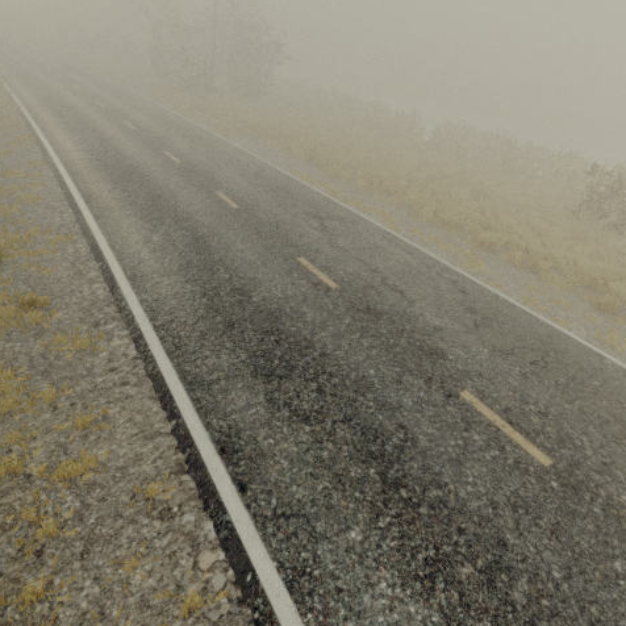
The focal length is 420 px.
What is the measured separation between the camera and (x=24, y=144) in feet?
53.1

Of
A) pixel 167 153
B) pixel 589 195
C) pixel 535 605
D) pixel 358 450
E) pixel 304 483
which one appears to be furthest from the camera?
pixel 167 153

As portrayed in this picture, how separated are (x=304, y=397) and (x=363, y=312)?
8.29 ft

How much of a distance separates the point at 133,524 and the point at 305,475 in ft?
6.10

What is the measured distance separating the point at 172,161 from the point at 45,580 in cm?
1412

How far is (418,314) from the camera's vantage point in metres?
8.25

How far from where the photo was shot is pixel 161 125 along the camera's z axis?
20752mm

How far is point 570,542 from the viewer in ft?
15.2

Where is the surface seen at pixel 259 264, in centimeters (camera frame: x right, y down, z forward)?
(-115, -110, 942)

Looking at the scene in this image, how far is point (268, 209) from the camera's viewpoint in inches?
488

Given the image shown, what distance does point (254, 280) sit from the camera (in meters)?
8.83

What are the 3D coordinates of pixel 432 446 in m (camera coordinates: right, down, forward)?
(1.58, 1.74, 5.60)

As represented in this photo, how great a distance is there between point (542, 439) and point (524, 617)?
2386 mm

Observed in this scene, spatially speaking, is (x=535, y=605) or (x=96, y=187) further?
(x=96, y=187)

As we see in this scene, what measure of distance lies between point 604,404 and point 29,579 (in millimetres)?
7665

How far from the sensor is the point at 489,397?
642 cm

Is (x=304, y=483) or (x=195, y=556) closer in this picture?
(x=195, y=556)

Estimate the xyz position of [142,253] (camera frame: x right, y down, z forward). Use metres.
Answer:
(-3.70, -1.36, 9.56)

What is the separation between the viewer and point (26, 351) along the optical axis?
22.9 feet

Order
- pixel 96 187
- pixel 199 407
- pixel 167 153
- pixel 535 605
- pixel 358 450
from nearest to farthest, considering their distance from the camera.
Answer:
pixel 535 605 → pixel 358 450 → pixel 199 407 → pixel 96 187 → pixel 167 153

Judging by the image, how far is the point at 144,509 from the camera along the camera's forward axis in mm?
5010

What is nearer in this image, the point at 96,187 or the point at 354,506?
the point at 354,506
